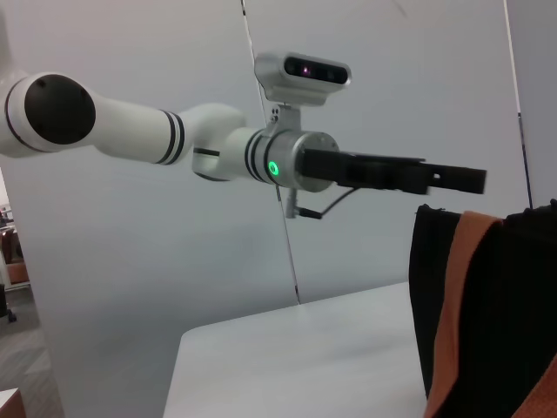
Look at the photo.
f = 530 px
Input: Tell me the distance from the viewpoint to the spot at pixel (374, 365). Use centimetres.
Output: approx. 58.7 centimetres
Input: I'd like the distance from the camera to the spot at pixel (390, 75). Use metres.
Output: approx. 0.792 metres
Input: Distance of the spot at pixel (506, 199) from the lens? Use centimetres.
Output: approx. 83.5 centimetres
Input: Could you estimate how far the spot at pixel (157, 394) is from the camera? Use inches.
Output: approx. 32.8 inches
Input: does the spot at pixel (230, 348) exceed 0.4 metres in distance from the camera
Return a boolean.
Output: true
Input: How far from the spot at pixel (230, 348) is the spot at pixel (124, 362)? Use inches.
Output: approx. 8.5 inches
